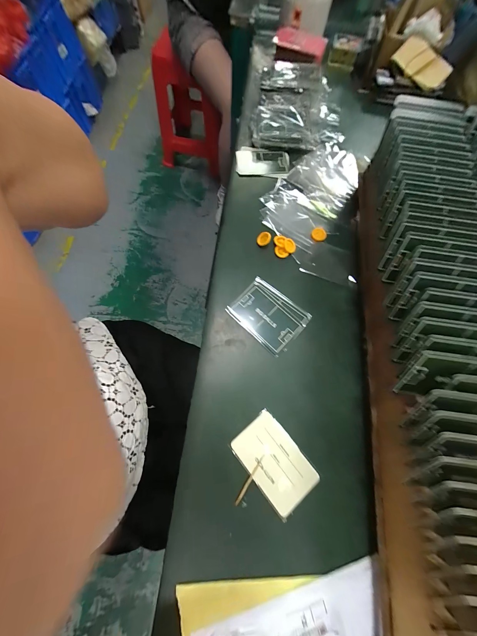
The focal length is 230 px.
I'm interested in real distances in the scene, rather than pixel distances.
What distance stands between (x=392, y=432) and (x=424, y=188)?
246 mm

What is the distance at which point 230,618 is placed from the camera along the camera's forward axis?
0.20m

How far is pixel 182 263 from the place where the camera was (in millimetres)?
1287

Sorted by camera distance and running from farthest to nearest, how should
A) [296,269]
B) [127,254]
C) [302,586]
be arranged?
[127,254]
[296,269]
[302,586]

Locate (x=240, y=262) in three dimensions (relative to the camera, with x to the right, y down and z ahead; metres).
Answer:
(0.002, -0.079, 0.324)

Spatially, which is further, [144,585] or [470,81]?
[144,585]

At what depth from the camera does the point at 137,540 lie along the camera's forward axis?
0.37 meters

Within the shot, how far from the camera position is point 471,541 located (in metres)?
0.17

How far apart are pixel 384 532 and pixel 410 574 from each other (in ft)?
0.09

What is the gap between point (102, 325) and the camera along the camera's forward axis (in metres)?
0.38

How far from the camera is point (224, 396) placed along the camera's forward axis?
0.27 m

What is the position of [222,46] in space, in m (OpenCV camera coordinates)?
(-0.061, -1.068, 0.897)

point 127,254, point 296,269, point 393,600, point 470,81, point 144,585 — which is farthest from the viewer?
point 127,254

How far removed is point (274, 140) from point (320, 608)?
0.58 meters

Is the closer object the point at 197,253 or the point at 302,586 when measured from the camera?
the point at 302,586

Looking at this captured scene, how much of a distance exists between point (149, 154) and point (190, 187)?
40.8 centimetres

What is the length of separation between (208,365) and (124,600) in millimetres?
1049

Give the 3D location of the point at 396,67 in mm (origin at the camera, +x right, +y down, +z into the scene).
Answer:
(294, -467, 423)

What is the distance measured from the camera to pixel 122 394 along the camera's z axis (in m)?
0.33

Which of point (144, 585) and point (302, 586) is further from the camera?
point (144, 585)

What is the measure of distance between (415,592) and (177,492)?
8.30 inches

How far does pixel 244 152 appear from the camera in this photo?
37.7 cm

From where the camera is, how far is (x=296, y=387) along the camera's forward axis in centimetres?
27.3
